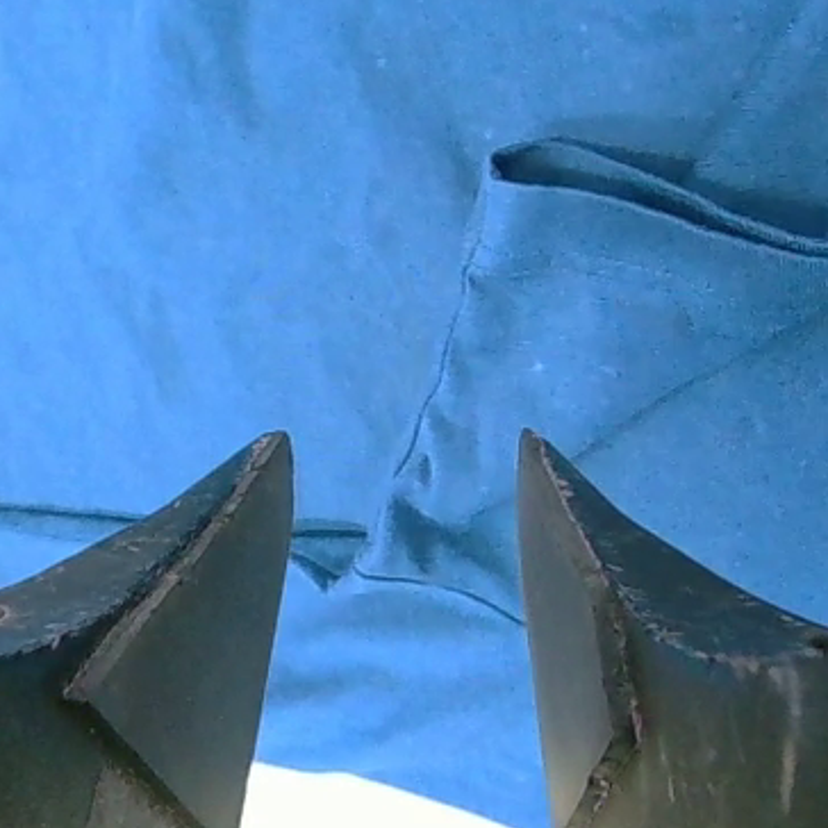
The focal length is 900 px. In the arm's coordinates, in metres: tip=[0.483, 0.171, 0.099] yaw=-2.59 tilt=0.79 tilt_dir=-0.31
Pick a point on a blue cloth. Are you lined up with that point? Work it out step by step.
Blue cloth: pixel (694, 144)
Where the gripper would land if lowered vertically: (592, 342)
Error right in the picture ≈ 0.021 m
Error up in the picture ≈ 0.046 m
Picture right, in the arm's axes = (cos(yaw), sin(yaw)) = (cos(-2.59), sin(-2.59)) = (-0.852, -0.524)
Picture up, in the arm's axes = (-sin(yaw), cos(yaw)) = (0.524, -0.852)
Move = error right * picture right + error up * picture up = 0.021 * (-0.852, -0.524) + 0.046 * (0.524, -0.852) = (0.006, -0.050) m
Goal = tip + move = (0.483, 0.171) + (0.006, -0.050) = (0.489, 0.121) m
Distance to move = sqrt(0.006^2 + (-0.050)^2) = 0.050 m
Lined up (within 0.02 m)? 0.050 >= 0.02, so no
